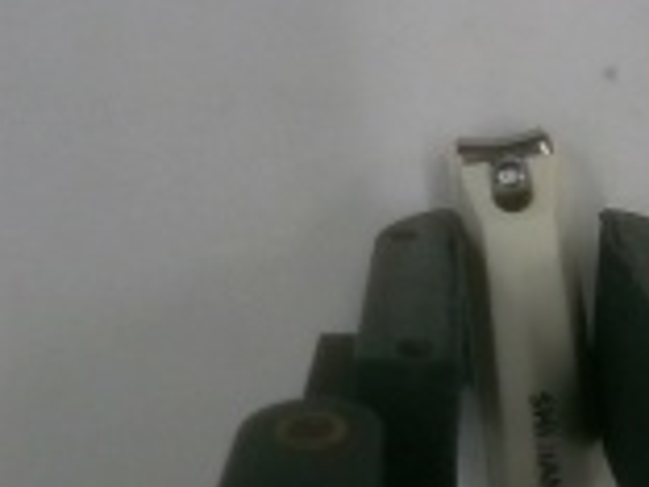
The spot at (264, 68) and the nail clipper near (534, 409): distance? No need to be exact. 0.05m
What's the camera depth reading for the spot at (172, 330)? No need to be exact. 0.11m
Is it the nail clipper near (534, 409) or the spot at (172, 376) that's farther from the camera? the spot at (172, 376)
